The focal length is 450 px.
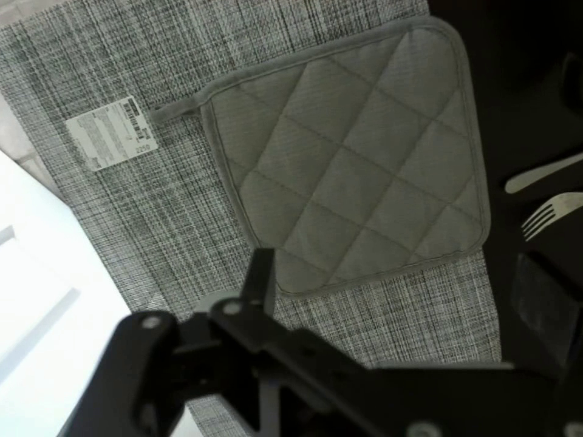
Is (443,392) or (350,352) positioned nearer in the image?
(443,392)

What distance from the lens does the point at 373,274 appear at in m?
0.410

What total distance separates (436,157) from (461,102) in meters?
0.047

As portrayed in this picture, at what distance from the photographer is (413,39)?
33.0 centimetres

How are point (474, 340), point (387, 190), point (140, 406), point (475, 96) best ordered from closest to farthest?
point (140, 406) < point (475, 96) < point (387, 190) < point (474, 340)

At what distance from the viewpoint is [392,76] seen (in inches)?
13.46

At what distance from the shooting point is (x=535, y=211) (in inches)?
15.03

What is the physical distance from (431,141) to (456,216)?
0.074m

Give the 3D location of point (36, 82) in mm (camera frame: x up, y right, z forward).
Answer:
(104, -194, 349)

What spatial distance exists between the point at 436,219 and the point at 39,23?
1.140ft

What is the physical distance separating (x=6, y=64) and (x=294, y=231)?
0.256 metres

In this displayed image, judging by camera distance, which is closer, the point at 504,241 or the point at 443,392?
the point at 443,392

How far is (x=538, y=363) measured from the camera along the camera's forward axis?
0.446m

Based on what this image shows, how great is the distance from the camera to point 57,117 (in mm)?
359

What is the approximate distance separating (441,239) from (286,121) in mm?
174

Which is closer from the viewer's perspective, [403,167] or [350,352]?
[403,167]

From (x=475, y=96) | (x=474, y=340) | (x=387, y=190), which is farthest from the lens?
(x=474, y=340)

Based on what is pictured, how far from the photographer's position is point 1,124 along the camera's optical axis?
3.549 ft

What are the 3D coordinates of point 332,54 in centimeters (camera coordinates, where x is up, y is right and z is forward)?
(12.4, 3.1, 33.6)

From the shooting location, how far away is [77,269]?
1044 millimetres

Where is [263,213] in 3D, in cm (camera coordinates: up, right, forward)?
(0.4, -2.3, 38.1)

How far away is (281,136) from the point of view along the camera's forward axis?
358 millimetres

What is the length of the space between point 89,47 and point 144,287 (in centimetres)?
20.5
